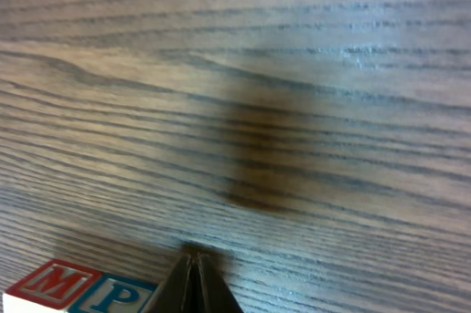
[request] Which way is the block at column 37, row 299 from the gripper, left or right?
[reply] I'd say left.
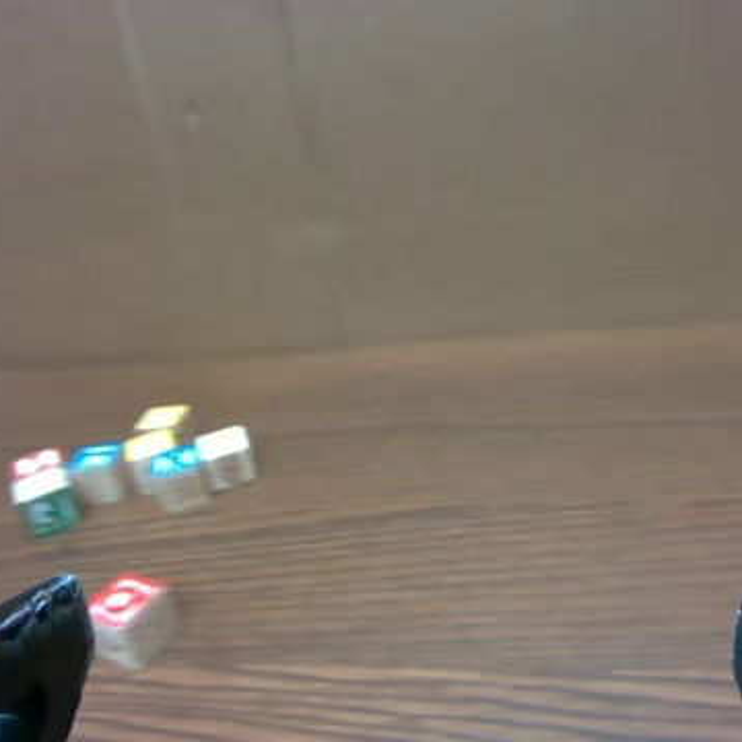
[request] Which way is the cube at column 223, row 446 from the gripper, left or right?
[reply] I'd say left.
